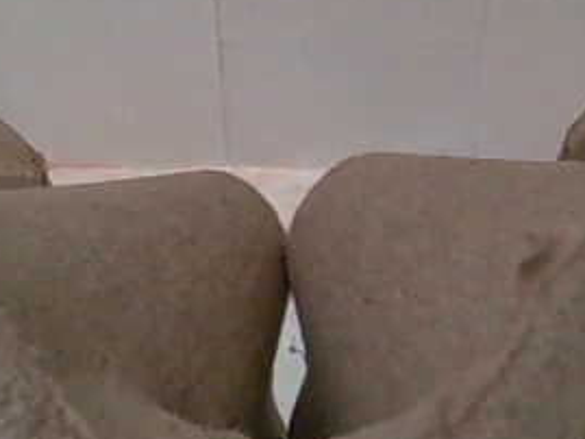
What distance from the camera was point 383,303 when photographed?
0.077 m

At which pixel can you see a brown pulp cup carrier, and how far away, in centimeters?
(127,298), 7.5 centimeters

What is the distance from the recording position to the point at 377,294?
7.9cm

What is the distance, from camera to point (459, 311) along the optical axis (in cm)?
6.8

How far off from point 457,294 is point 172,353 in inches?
0.99

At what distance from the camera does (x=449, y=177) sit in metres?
0.085

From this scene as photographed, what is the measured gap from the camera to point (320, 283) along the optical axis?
3.48 inches

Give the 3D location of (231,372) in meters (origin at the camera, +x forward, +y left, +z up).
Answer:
(0.083, 0.006, -0.014)

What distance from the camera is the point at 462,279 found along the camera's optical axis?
0.070 meters

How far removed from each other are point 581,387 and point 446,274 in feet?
0.051

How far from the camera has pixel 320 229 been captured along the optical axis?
93 millimetres

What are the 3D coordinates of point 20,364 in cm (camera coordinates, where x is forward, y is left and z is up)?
(6.2, 2.0, -1.0)

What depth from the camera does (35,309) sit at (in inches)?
2.67

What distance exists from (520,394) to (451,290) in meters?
0.013
